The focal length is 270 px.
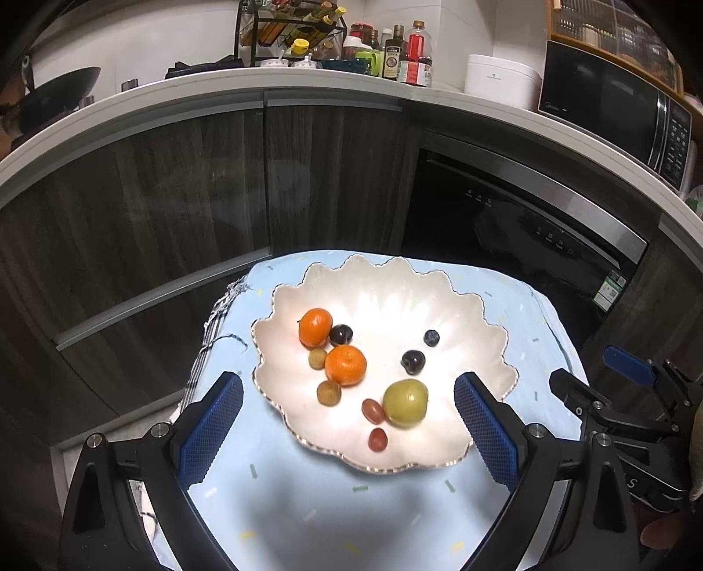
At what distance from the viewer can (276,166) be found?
471 mm

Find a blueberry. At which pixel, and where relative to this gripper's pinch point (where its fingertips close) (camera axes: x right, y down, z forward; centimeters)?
(432,337), offset (11.1, 1.5, 20.4)

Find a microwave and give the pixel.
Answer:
(615, 114)

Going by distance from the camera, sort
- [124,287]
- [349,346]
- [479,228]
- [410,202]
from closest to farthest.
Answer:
1. [349,346]
2. [124,287]
3. [479,228]
4. [410,202]

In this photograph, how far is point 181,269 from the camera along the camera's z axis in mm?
470

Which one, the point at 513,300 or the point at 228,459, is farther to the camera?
the point at 513,300

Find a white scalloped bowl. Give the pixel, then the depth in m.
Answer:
(440, 303), 0.353 m

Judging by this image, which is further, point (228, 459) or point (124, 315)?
point (124, 315)

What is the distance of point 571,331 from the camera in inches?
17.46

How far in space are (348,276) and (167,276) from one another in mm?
375

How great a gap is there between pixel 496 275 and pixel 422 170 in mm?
341

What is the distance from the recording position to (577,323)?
1.395 ft

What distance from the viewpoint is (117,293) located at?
391 mm

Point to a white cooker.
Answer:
[501,79]

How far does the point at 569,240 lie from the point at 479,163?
258 millimetres

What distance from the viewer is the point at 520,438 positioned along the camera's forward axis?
6.3 cm

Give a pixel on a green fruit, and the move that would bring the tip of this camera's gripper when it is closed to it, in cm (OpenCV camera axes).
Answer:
(405, 402), offset (5.5, 6.1, 10.3)

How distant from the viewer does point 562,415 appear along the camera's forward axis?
9.91 inches

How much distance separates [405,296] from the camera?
0.369 metres

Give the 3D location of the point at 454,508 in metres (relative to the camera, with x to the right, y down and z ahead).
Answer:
(0.105, 0.204, 0.187)

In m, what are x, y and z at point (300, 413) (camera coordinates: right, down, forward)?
(-0.044, 0.108, 0.236)

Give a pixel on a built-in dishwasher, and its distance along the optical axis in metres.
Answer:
(527, 229), 0.464 metres

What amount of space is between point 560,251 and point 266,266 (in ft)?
1.887
